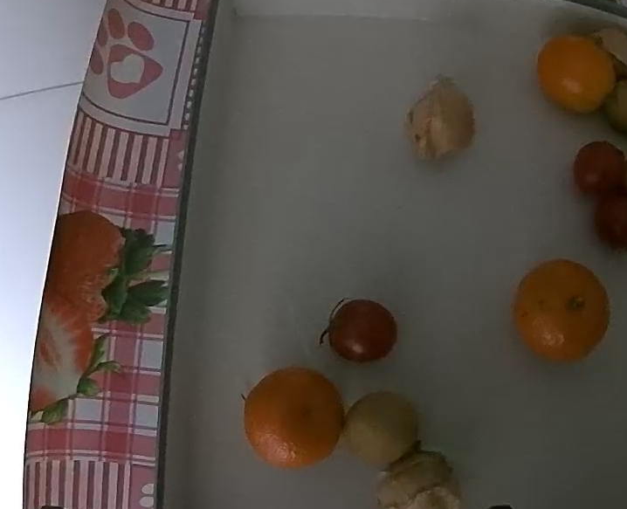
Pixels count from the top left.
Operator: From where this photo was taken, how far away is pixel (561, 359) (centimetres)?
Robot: 18.2
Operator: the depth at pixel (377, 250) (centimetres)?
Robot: 21.4
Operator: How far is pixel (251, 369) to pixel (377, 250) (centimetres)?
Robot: 6.9
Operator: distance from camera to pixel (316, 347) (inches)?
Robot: 8.2
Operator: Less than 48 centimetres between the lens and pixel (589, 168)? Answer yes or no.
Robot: yes
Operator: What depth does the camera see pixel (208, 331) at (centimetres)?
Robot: 21.1
